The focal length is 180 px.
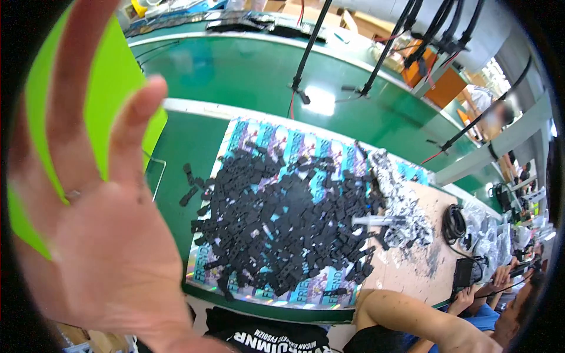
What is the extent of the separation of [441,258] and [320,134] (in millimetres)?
510

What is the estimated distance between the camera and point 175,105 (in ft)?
1.33

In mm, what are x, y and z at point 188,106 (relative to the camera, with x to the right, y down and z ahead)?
(-257, -199, 405)

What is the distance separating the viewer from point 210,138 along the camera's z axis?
38.2 centimetres

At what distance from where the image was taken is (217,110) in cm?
41.1

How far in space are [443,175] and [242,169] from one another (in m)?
0.61

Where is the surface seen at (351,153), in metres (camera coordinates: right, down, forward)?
(0.162, -0.065, 0.415)

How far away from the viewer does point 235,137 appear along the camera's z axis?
39.1 centimetres

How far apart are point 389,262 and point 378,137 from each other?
2.604ft

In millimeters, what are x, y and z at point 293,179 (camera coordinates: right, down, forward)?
(18, -2, 376)

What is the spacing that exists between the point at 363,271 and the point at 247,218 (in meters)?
0.27

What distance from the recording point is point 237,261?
30.5 centimetres

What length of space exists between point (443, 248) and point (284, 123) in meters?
0.59

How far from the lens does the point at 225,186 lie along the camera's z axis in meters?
0.34

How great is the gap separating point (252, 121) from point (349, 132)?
745 mm

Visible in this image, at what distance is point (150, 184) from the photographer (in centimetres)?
33.3

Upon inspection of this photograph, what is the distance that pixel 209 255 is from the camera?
305 mm

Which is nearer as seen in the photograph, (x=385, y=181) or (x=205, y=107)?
(x=385, y=181)

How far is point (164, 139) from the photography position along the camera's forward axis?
0.37m
